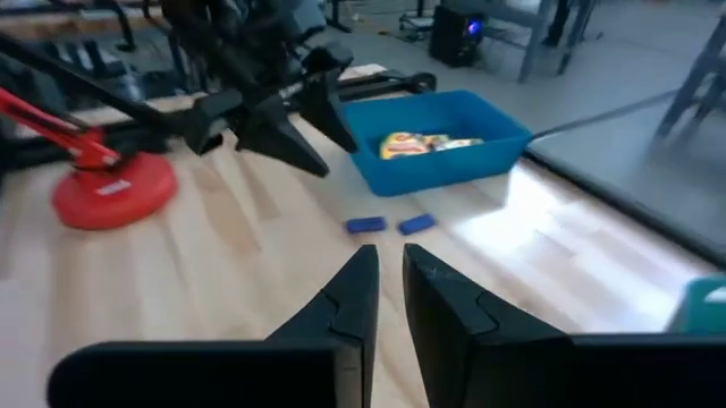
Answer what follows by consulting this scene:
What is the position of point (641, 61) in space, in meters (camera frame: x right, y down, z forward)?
(2.873, -1.454, 3.769)

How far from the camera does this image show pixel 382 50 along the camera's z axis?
379.3cm

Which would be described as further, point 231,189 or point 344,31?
point 344,31

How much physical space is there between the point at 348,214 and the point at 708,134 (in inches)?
128.12

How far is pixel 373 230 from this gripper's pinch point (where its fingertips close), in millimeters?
356

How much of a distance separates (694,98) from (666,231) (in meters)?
2.875

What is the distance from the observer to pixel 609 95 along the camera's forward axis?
3103mm

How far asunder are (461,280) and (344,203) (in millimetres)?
431

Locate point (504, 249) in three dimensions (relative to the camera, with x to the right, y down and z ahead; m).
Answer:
(0.172, 0.056, 0.447)

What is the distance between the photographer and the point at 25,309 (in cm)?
36.2

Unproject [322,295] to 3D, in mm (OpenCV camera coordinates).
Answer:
(-8, 18, 75)

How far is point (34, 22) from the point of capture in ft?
3.933

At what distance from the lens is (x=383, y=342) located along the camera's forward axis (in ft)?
1.133

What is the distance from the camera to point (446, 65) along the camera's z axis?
356.4 centimetres

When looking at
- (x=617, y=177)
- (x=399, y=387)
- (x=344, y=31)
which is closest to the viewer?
(x=399, y=387)

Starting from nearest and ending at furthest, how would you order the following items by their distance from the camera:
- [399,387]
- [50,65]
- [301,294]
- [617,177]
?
[399,387] → [301,294] → [50,65] → [617,177]

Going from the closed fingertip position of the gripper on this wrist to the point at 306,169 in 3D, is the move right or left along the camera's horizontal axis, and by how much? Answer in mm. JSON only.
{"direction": "left", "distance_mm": 57}

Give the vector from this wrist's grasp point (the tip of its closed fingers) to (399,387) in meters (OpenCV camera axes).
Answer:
(0.022, 0.137, 0.204)

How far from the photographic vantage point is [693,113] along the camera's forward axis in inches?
107.47

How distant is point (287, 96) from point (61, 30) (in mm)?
1392

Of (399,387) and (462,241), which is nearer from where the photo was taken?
(399,387)

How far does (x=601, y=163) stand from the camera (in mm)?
2255

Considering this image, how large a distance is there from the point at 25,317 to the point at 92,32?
1.321 metres

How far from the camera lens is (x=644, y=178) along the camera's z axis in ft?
7.019

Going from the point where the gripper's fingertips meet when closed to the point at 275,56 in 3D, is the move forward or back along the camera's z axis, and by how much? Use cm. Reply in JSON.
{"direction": "forward", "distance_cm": 20.2}

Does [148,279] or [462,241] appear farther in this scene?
[462,241]

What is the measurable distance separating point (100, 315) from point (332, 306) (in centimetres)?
39.4
